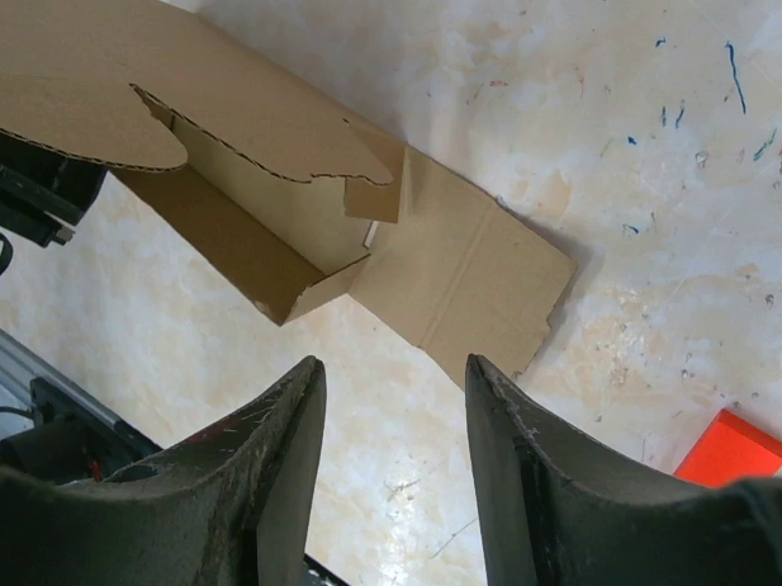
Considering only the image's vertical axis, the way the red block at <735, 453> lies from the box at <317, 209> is down.
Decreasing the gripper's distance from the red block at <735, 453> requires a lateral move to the right.
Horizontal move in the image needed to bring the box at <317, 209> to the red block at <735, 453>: right.
